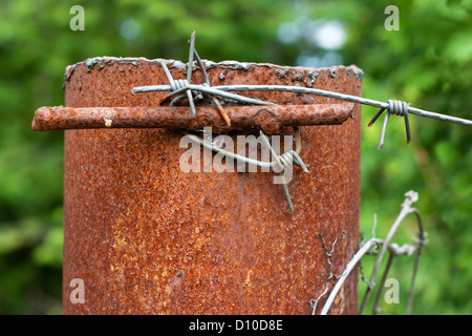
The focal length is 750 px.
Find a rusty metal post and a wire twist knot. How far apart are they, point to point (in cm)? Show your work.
Rusty metal post: pixel (204, 211), depth ≈ 40.0 cm
Wire twist knot: pixel (395, 111), depth ≈ 40.7 cm
Difference across the image ≈ 11.7 cm
Depth difference = 40.7 - 40.0 = 0.7 cm
Distance = √(difference across the image² + depth difference²) = √(11.7² + 0.7²) = 11.7 cm
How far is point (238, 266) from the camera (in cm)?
40.2
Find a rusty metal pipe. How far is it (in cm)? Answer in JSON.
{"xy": [186, 120], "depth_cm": 38.8}
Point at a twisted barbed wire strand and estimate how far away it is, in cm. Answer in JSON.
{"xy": [274, 164], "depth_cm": 38.8}
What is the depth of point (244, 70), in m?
0.406
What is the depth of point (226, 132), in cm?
39.7
